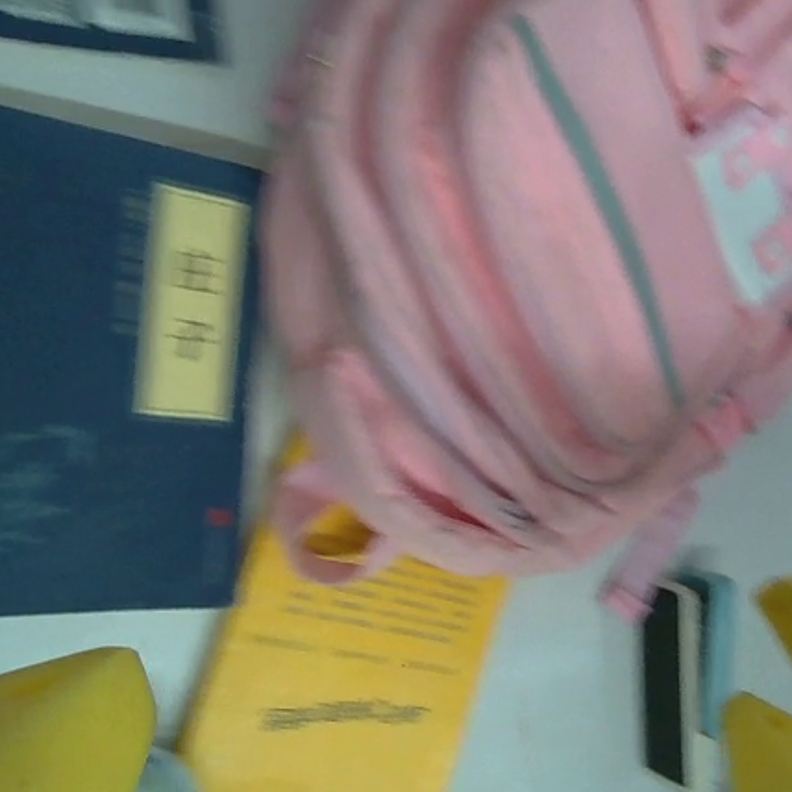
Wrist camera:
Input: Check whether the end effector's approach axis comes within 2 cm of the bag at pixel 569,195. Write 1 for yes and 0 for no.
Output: 0
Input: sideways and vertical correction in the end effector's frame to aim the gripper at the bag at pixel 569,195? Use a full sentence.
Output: The gripper should go 2.4 cm to the right and 2.3 cm up.
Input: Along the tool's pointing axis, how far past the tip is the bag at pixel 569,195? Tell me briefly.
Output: Something like 23.5 cm.
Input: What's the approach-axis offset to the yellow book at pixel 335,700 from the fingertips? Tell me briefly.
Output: Looks like 18.3 cm.
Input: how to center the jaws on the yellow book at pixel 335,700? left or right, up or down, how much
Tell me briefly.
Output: Shift 8.3 cm to the left and 20.3 cm down.
